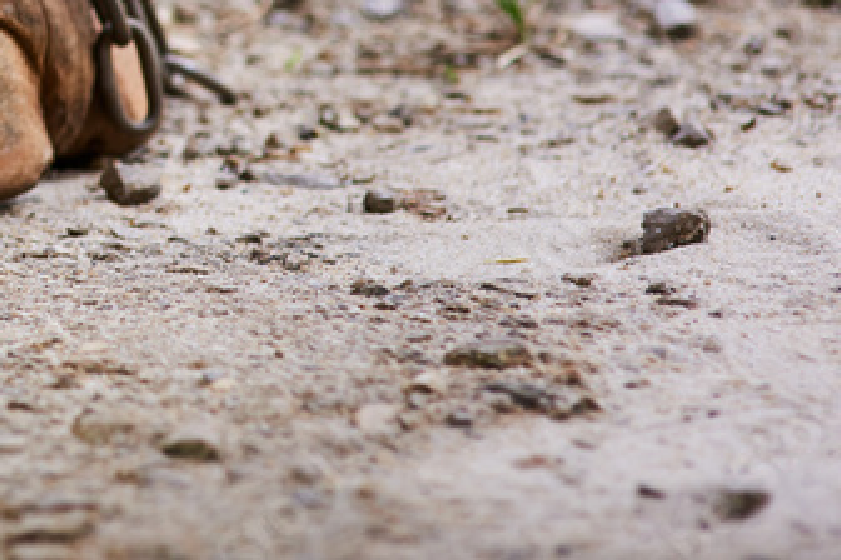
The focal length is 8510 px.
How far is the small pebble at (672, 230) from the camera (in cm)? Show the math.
Endpoints: (635, 244), (710, 225)
True span ≈ 2.8 cm
Span in pixels = sqrt((710 - 635)^2 + (244 - 225)^2) = 77 px
Distance from the camera = focal length * true span / span in pixels = 8510 * 2.8 / 77 = 309.5 cm
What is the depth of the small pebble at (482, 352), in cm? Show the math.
Endpoints: (443, 359), (531, 354)
True span ≈ 3.1 cm
Span in pixels = sqrt((531 - 443)^2 + (359 - 354)^2) = 88 px
Distance from the camera = focal length * true span / span in pixels = 8510 * 3.1 / 88 = 299.8 cm
